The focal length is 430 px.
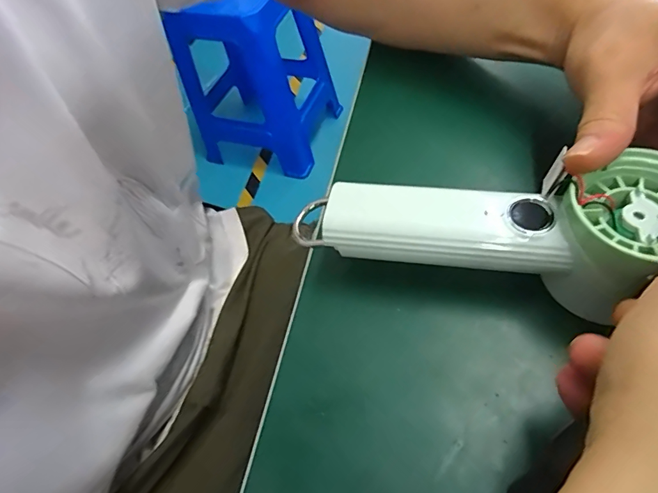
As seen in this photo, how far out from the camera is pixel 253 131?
1.30 meters

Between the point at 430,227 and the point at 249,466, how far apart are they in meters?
0.14

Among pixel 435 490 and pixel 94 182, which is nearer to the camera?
pixel 435 490

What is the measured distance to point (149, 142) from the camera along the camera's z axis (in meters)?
0.27

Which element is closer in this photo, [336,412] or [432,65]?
[336,412]

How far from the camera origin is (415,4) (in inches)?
11.71

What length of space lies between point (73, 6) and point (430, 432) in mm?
252

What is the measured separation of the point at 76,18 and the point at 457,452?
0.26 metres

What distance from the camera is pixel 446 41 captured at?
303mm

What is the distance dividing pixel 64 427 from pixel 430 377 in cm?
19.7

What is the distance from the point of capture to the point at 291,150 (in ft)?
4.31

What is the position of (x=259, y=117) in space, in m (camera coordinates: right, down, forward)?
(-0.198, -0.376, 1.264)

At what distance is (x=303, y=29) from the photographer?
4.367 ft

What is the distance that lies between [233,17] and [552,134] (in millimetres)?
922

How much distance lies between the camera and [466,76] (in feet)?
1.13

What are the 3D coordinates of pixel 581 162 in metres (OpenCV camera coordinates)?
(0.108, -0.036, 0.172)

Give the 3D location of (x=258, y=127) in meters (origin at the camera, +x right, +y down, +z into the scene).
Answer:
(-0.206, -0.353, 1.291)

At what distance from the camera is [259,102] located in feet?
4.04

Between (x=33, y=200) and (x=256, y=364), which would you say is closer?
(x=33, y=200)

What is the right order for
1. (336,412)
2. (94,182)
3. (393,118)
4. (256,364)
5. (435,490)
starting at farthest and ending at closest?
(256,364), (393,118), (94,182), (336,412), (435,490)

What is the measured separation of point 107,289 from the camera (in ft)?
0.78

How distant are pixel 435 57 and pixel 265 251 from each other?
9.33 inches

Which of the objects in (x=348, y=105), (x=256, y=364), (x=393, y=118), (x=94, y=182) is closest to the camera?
(x=94, y=182)
